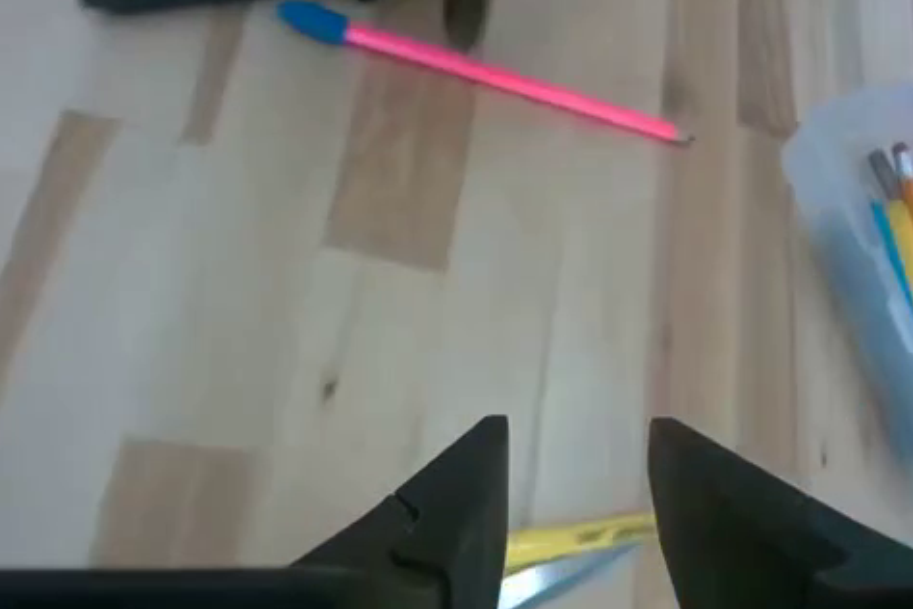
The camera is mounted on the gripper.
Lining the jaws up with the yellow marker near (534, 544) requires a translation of 0.2 inches left and 3.5 inches down.
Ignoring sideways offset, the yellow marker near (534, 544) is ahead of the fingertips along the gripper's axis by 3.2 inches.
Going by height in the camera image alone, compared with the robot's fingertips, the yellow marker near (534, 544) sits lower.
